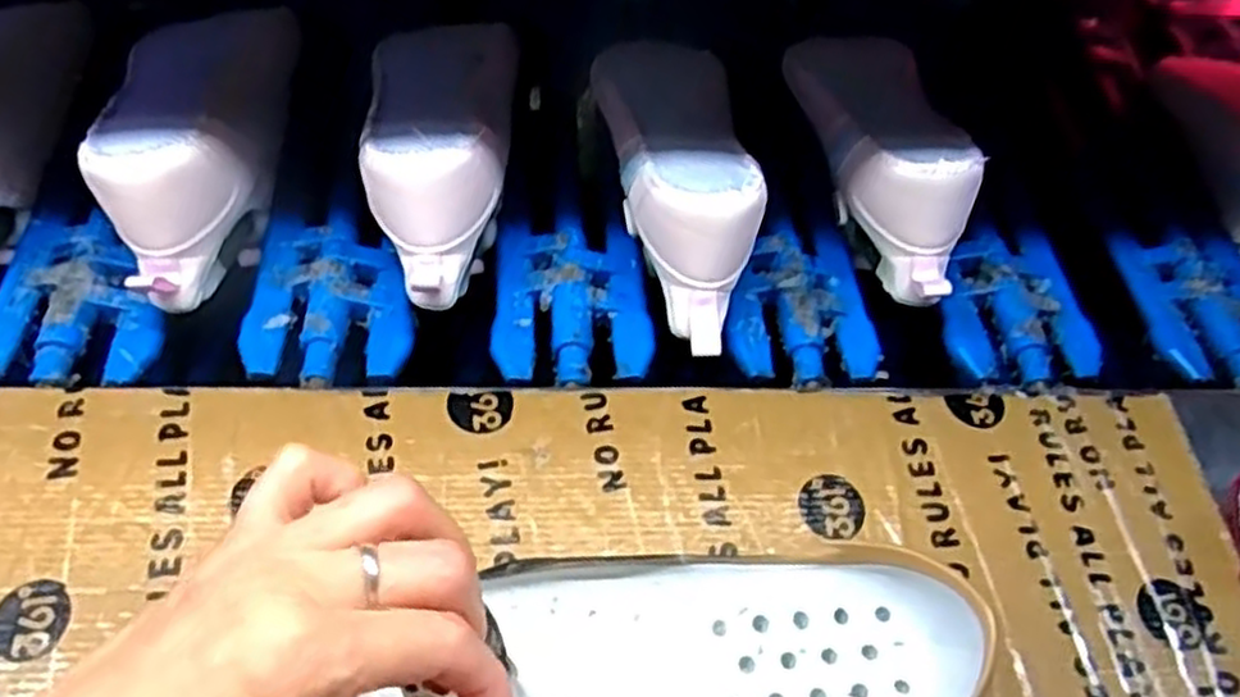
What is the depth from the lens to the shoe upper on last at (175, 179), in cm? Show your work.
Edges: (225, 13), (167, 313)
True size across the view ≈ 17.7 cm
Size in pixels = √((225 - 167)² + (313 - 13)²) = 306 px
Focal length ≈ 910 px
Depth = focal length × true size / size in pixels = 910 × 17.7 / 306 = 52.6 cm
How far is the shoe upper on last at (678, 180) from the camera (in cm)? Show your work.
Edges: (636, 41), (719, 354)
True size across the view ≈ 19.9 cm
Size in pixels = √((719 - 636)² + (354 - 41)²) = 324 px
Depth = focal length × true size / size in pixels = 910 × 19.9 / 324 = 55.9 cm
